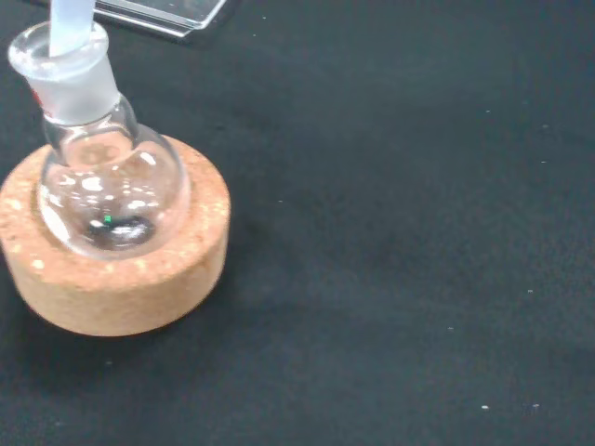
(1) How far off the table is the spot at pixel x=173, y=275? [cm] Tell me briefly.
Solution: It's 3.0 cm up.
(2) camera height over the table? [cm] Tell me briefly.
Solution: The camera is at 18.2 cm.
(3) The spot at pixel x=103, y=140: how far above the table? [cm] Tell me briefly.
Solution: Its height is 6.4 cm.
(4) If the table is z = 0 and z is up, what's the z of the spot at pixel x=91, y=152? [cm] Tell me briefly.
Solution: Its height is 6.0 cm.
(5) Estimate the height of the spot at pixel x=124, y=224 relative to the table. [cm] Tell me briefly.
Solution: Its height is 4.0 cm.
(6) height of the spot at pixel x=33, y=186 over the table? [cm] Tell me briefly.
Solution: It's 3.3 cm up.
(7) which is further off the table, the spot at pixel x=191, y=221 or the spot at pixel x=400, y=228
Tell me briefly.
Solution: It's the spot at pixel x=191, y=221.
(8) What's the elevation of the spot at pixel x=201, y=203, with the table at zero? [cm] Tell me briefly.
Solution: Its height is 3.2 cm.
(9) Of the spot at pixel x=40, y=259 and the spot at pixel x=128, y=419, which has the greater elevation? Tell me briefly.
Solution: It's the spot at pixel x=40, y=259.
